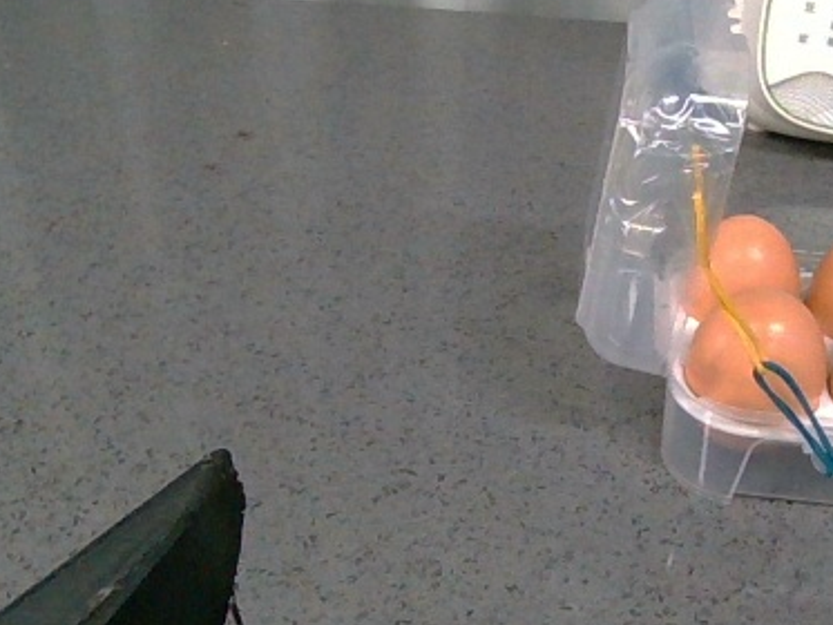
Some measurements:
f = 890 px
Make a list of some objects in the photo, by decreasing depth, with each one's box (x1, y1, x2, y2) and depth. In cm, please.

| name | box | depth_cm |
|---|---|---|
| brown egg | [683, 214, 802, 319] | 30.4 |
| brown egg | [683, 288, 826, 413] | 27.4 |

